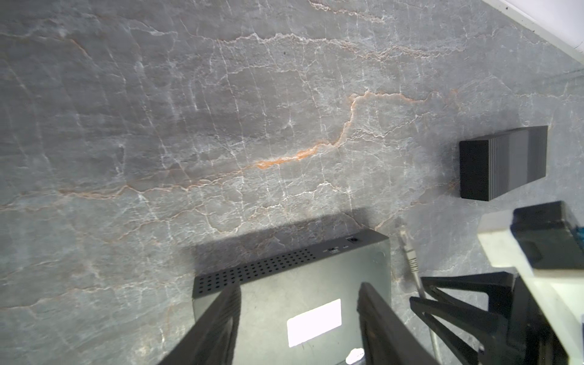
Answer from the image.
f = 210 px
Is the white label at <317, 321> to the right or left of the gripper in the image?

right

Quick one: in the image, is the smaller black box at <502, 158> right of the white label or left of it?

right

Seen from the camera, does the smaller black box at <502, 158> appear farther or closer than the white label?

farther

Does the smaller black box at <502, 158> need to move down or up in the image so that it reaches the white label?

down

